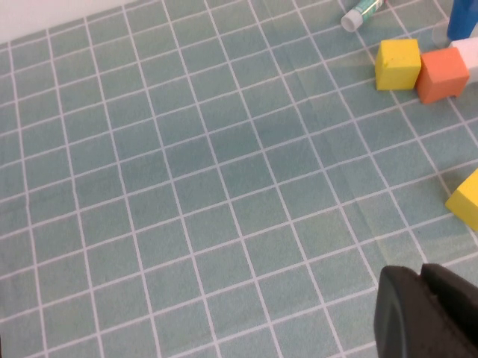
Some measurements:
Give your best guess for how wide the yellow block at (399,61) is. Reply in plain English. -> The true width of the yellow block at (399,61) is 4.4 cm.
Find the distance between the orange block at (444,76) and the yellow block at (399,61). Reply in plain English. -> As the crow flies, the orange block at (444,76) to the yellow block at (399,61) is 4.3 cm.
